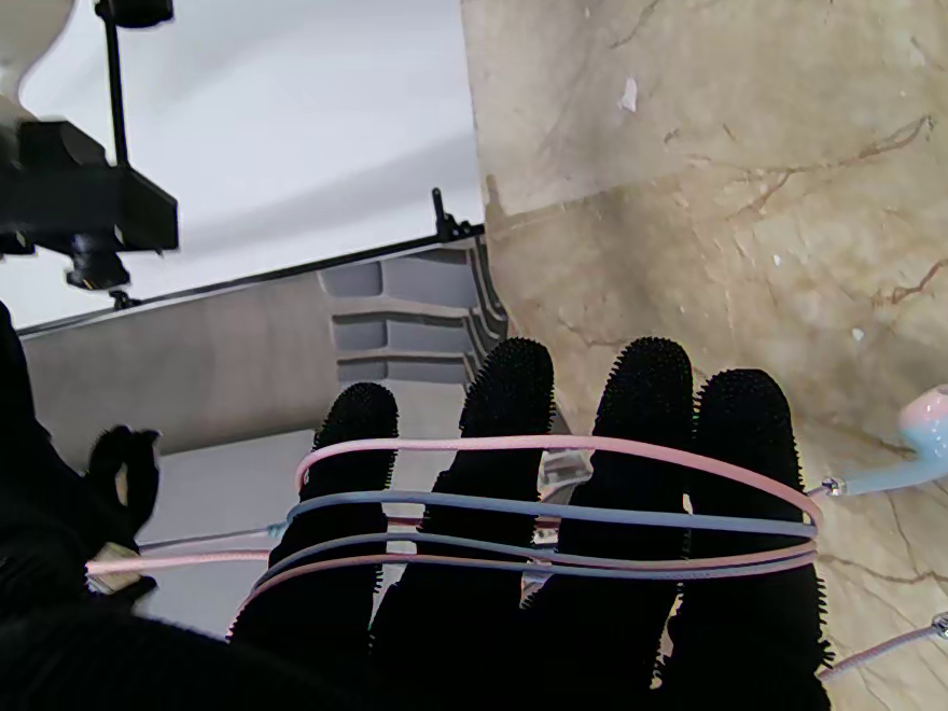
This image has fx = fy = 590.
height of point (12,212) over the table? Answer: 266 millimetres
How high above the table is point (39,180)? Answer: 257 millimetres
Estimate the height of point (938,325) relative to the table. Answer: 0 millimetres
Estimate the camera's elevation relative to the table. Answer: 175 millimetres
